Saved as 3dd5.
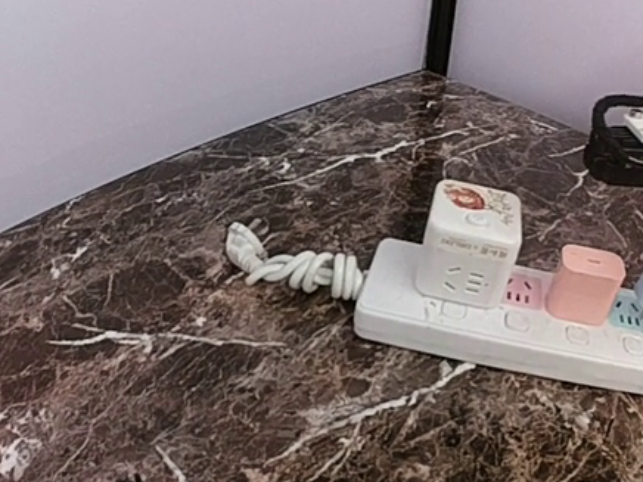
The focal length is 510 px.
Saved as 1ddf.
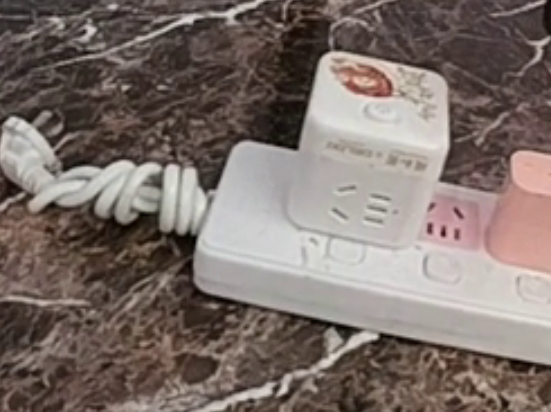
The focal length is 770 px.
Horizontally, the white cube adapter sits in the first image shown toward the right.
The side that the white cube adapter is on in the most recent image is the right.
